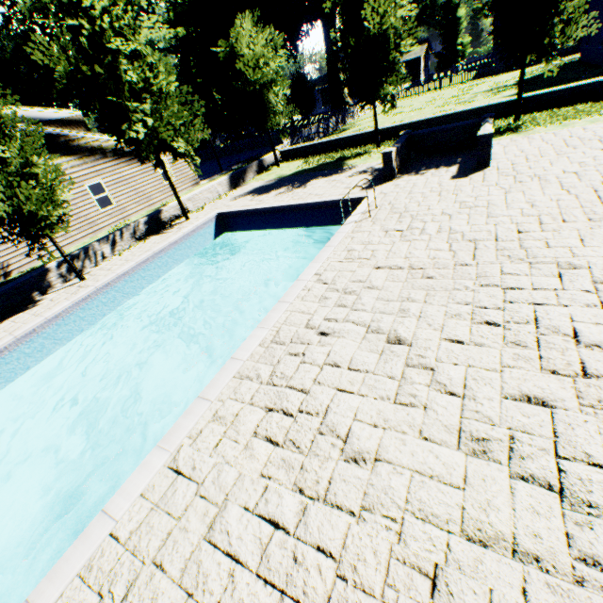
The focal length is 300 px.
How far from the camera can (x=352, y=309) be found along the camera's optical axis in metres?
5.56

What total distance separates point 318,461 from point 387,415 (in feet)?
3.20

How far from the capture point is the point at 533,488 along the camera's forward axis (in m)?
2.72

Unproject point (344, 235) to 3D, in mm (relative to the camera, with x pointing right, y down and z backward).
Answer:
(1192, -1847, -8383)

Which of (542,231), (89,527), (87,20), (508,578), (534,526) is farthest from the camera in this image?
(87,20)

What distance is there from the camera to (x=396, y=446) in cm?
334

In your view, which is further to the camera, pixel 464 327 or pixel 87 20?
pixel 87 20

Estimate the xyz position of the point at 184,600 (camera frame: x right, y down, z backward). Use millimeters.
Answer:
(-1050, 2678, -2699)

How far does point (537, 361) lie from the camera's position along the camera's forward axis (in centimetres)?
375

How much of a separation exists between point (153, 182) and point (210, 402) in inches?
806

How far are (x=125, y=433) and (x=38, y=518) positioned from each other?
1.86 m

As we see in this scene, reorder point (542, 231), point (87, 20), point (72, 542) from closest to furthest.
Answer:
point (72, 542)
point (542, 231)
point (87, 20)

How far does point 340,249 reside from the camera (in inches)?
307

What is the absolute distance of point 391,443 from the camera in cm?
338

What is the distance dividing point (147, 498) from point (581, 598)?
4080 millimetres

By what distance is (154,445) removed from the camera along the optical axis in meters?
6.45

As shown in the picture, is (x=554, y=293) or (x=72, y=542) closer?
(x=554, y=293)

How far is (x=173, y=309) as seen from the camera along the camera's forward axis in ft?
40.3

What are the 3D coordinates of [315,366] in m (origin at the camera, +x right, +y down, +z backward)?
(0.21, 0.99, -4.64)

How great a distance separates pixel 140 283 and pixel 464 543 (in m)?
12.0

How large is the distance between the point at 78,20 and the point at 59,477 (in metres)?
14.4

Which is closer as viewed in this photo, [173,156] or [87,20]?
[87,20]

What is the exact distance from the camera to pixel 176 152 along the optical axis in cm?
1312
